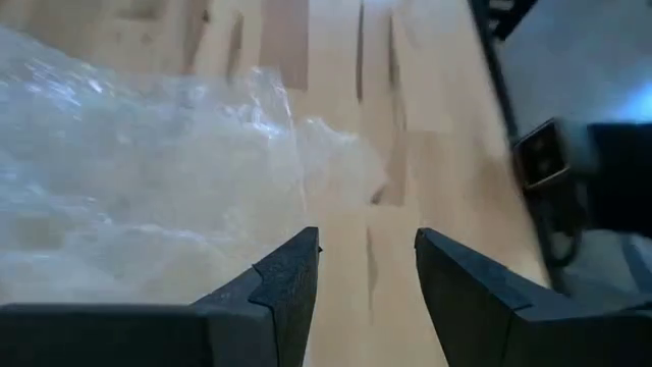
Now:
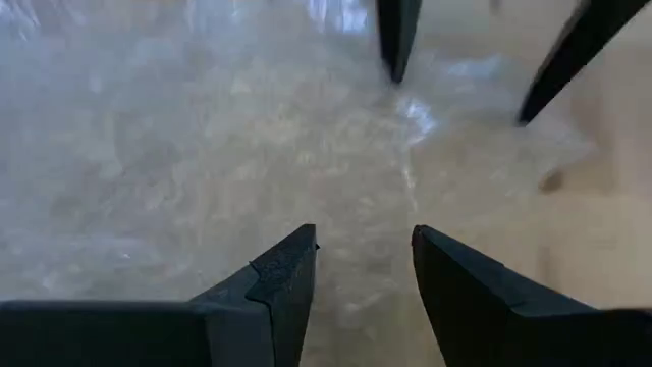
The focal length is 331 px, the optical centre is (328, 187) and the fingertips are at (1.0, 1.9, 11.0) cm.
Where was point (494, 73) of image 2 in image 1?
[353, 141]
